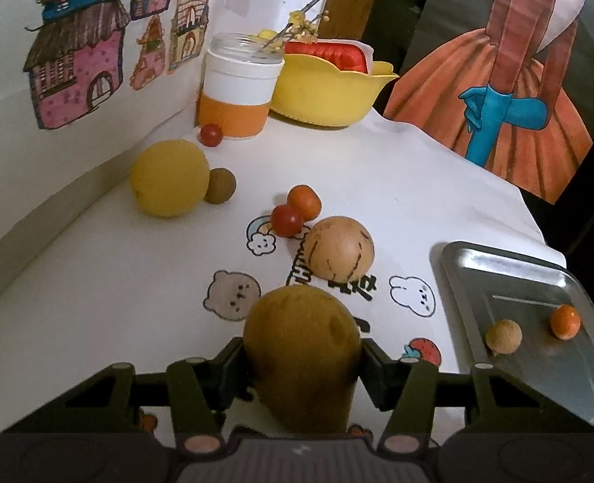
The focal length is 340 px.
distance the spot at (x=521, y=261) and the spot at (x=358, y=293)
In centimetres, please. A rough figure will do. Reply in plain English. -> In the real scene, the spot at (x=521, y=261) and the spot at (x=358, y=293) are separated by 20 cm, point to point.
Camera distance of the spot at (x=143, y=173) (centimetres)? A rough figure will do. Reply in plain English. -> In this image, the depth of the spot at (x=143, y=173) is roughly 21 cm.
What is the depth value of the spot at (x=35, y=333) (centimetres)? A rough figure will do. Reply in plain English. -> The depth of the spot at (x=35, y=333) is 14 cm.
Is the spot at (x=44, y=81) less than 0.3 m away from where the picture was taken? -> Yes.
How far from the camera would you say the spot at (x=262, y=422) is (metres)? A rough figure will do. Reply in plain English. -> From the lens, the spot at (x=262, y=422) is about 0.15 m away.
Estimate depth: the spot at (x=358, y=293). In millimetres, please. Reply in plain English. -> The spot at (x=358, y=293) lies at roughly 233 mm from the camera.
